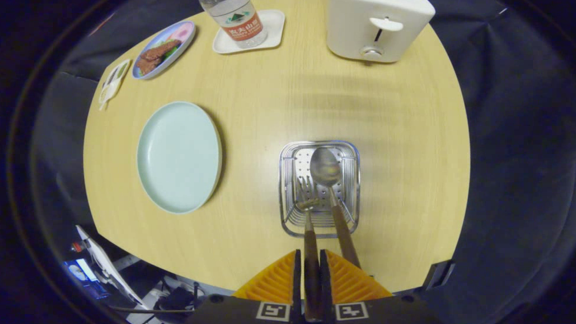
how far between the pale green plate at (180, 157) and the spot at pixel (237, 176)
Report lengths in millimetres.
It's about 120 millimetres.
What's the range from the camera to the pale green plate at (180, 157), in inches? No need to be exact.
It's roughly 12 inches from the lens.
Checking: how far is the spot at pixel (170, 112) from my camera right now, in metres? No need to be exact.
About 0.29 metres.
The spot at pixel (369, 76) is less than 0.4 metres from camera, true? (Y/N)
Y
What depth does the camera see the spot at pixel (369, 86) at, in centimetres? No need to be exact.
Roughly 26 centimetres from the viewpoint.
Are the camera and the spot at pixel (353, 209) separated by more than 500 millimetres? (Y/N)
N
